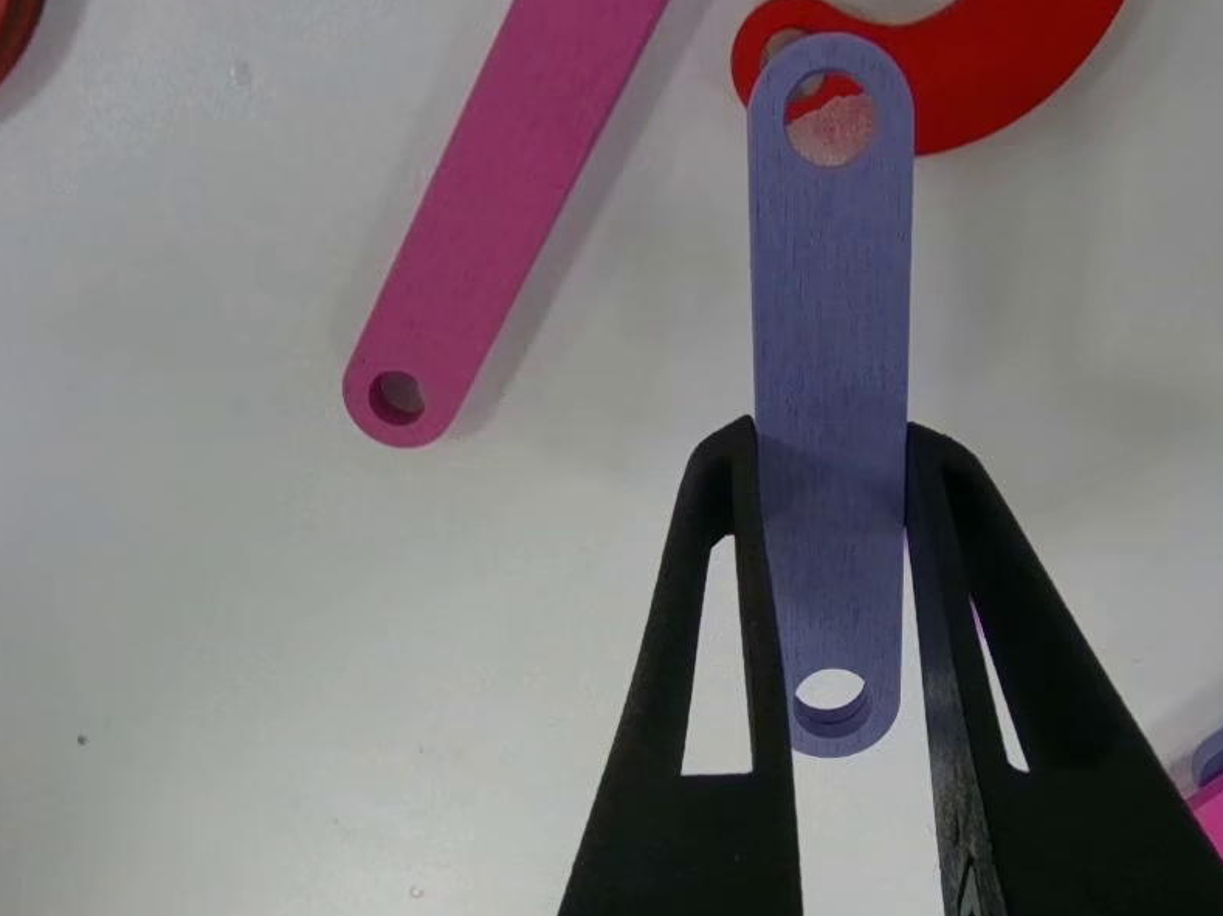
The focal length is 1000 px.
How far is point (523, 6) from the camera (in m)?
0.137
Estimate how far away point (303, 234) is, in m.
0.154
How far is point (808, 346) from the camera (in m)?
0.114
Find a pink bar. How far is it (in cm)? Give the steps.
Position in the image: (609, 3)
Edge pixels: (446, 148), (560, 207)
Size in pixels = sqrt((560 - 446)^2 + (207 - 148)^2) = 128 px
Actual size: about 1.8 cm
Depth = focal length * actual size / size in pixels = 1000 * 1.8 / 128 = 14.1 cm
